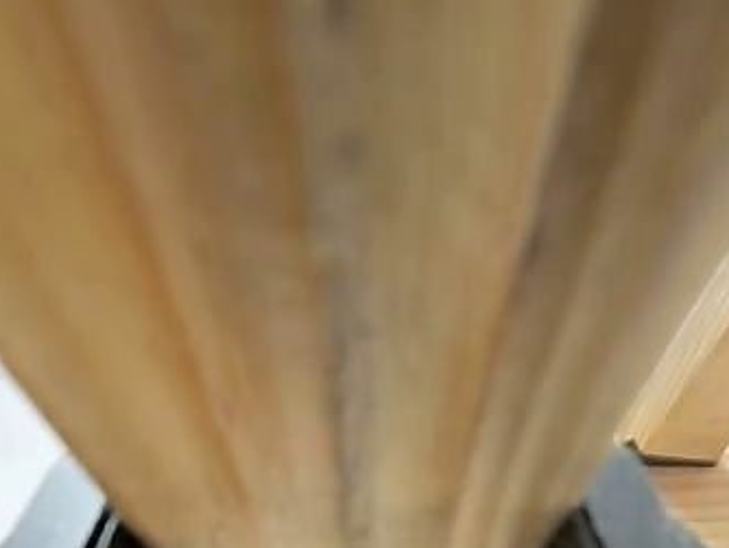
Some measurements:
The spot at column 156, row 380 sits 5.0cm from the camera.
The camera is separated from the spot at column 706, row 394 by 21.6cm.
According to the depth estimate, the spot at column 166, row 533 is 6.4cm from the camera.
